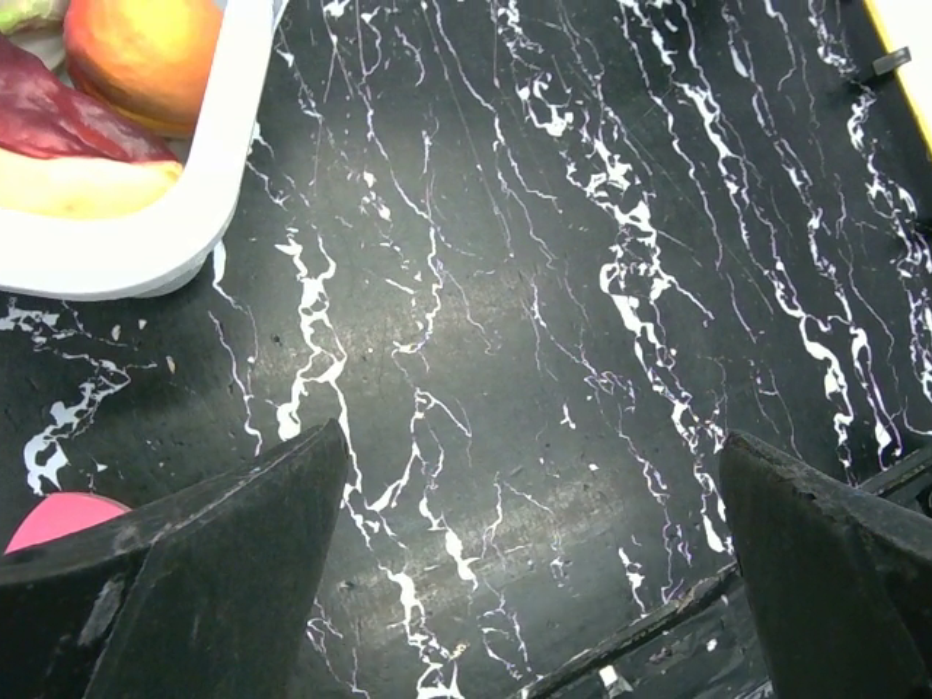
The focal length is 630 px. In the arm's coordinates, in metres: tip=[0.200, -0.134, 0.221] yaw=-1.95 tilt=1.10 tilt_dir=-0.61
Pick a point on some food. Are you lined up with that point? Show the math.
Food: pixel (37, 152)
Where the gripper would land if it went straight down: (377, 453)
Error right in the picture ~ -0.144 m
Error up in the picture ~ 0.108 m
Picture right, in the arm's axes = (cos(yaw), sin(yaw)) = (cos(-1.95), sin(-1.95)) = (-0.370, -0.929)
Picture up, in the arm's axes = (-sin(yaw), cos(yaw)) = (0.929, -0.370)
Move = error right * picture right + error up * picture up = -0.144 * (-0.370, -0.929) + 0.108 * (0.929, -0.370) = (0.154, 0.094) m
Goal = tip + move = (0.200, -0.134) + (0.154, 0.094) = (0.354, -0.040) m
Distance to move = sqrt(0.154**2 + 0.094**2) = 0.180 m
Lined up (within 0.02 m)? 0.180 >= 0.02, so no
